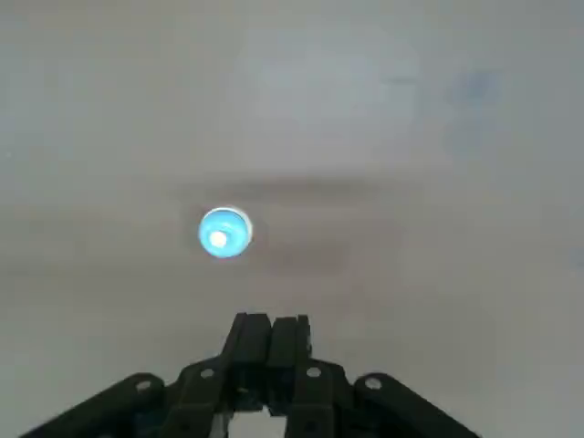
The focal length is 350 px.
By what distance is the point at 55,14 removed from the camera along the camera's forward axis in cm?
39.2

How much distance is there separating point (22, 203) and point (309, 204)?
373 millimetres

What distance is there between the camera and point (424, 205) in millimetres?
425

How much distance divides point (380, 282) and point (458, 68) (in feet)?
0.87

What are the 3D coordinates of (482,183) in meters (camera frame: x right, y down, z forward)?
(0.222, -0.046, 0.415)

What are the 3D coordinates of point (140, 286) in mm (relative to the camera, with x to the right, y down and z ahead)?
(-208, 87, 476)

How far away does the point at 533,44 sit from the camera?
1.227 ft

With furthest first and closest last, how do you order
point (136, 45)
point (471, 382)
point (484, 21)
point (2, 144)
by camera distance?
point (471, 382) > point (2, 144) > point (136, 45) > point (484, 21)

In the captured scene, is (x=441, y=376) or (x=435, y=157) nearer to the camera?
(x=435, y=157)

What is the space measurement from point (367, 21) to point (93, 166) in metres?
0.36

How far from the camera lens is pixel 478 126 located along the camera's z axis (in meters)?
0.40

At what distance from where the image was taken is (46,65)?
0.41 metres

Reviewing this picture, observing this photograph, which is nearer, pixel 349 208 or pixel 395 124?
pixel 395 124

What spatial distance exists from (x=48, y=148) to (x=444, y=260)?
51.2 cm

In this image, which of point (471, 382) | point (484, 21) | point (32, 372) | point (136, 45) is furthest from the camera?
point (32, 372)

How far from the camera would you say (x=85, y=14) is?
1.280 feet

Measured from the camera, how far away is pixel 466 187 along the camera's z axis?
1.368ft

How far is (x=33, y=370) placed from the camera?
523 mm

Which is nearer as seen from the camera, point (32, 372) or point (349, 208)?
point (349, 208)

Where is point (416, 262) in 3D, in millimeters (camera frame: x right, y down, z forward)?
(154, 50, 445)

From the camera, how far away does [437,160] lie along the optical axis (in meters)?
0.41

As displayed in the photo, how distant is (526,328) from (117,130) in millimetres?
578

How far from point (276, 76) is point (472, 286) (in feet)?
1.16
